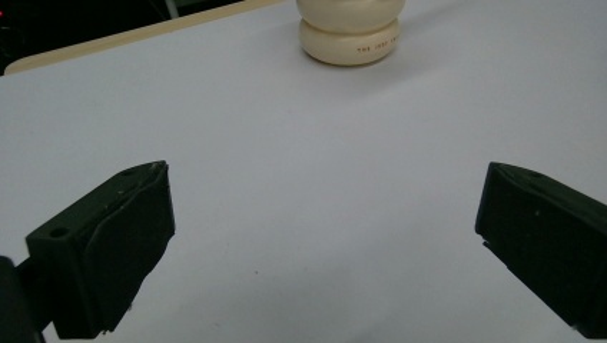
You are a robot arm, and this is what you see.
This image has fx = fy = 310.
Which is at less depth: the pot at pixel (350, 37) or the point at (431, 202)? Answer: the point at (431, 202)
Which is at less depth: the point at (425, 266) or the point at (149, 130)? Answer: the point at (425, 266)
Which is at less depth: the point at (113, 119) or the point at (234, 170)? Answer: the point at (234, 170)
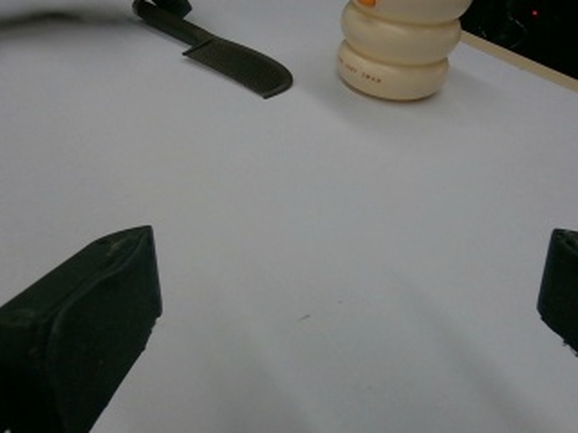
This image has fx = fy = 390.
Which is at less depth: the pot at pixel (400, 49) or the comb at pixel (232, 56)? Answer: the pot
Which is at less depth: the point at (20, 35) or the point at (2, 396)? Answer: the point at (2, 396)
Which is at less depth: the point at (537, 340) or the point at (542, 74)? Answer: the point at (537, 340)
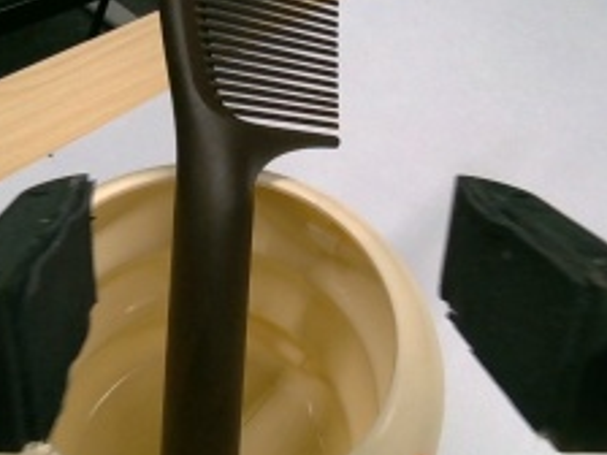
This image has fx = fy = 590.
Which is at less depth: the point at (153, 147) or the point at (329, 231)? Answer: the point at (329, 231)
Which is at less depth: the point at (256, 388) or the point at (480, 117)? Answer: the point at (256, 388)
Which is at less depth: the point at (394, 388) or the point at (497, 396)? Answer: the point at (394, 388)
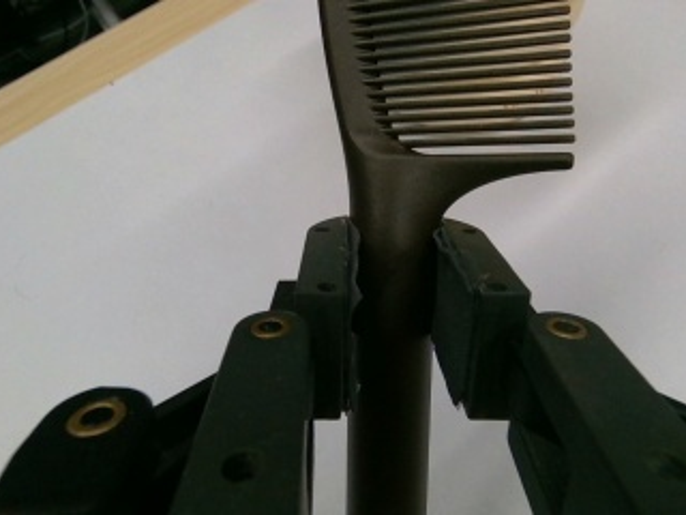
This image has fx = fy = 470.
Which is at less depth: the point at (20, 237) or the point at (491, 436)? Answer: the point at (491, 436)
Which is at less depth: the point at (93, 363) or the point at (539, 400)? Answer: the point at (539, 400)
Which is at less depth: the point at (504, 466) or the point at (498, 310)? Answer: the point at (498, 310)
